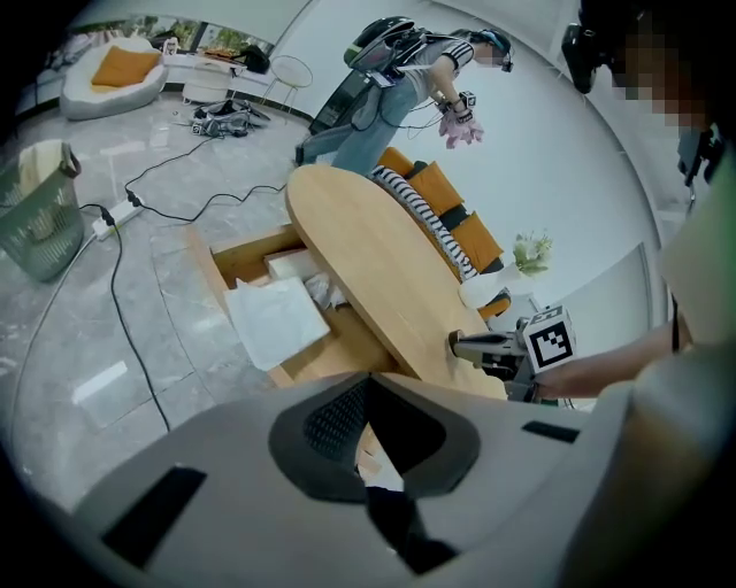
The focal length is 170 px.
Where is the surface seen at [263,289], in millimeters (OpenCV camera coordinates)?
(-117, -1, 182)

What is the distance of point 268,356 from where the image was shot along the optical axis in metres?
0.150

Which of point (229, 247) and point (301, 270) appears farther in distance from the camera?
point (301, 270)

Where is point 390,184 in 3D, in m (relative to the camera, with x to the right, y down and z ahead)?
(0.202, -0.898, 1.322)

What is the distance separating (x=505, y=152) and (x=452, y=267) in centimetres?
139.7

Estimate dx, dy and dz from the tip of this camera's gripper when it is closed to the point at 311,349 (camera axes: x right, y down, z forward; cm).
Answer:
(-9.5, 4.0, 15.1)

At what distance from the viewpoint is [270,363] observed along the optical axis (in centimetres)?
15.0

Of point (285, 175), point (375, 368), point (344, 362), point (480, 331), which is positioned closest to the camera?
point (344, 362)

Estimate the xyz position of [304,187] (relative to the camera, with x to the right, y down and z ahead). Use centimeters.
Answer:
(-10.9, -18.1, 27.0)

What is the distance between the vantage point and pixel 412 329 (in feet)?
0.901

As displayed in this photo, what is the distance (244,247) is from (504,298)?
65.16 inches

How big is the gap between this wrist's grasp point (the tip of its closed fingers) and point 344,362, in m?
0.194

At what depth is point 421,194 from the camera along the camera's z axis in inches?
62.34

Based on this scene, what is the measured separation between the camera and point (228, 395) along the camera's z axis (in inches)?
14.12

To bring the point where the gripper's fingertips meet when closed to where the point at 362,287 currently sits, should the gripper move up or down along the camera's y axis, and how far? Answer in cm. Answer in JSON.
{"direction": "up", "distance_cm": 5.8}

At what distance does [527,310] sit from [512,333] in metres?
1.819

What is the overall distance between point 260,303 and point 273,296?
0.023 metres

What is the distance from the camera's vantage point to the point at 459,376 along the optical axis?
305 millimetres

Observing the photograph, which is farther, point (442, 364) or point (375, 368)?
point (375, 368)

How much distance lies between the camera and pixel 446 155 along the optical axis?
1490 mm

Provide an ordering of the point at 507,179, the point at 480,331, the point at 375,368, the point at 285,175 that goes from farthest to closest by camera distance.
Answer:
the point at 507,179, the point at 285,175, the point at 480,331, the point at 375,368

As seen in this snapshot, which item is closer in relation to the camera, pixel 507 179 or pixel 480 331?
pixel 480 331

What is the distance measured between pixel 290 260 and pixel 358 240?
0.122 meters

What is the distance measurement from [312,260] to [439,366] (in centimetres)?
29.6

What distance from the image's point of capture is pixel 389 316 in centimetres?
25.2

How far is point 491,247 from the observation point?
59.61 inches

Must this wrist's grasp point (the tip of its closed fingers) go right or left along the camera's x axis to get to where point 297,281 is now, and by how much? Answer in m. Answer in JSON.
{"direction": "left", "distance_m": 0.108}
